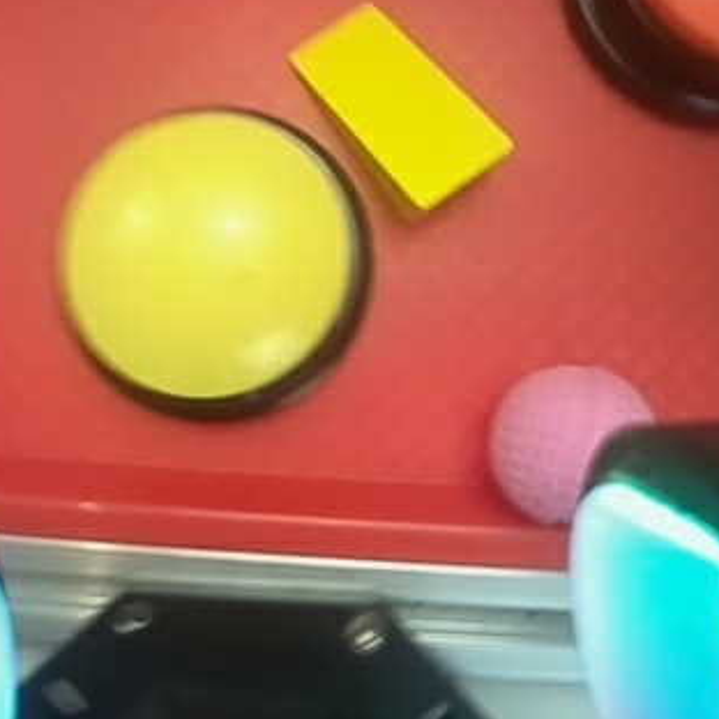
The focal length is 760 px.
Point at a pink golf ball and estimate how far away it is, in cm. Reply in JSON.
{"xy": [558, 415], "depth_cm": 18.9}
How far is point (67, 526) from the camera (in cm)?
20.3
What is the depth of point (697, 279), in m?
0.22
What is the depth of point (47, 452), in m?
0.21
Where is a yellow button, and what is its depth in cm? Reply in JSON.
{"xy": [215, 236], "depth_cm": 19.3}
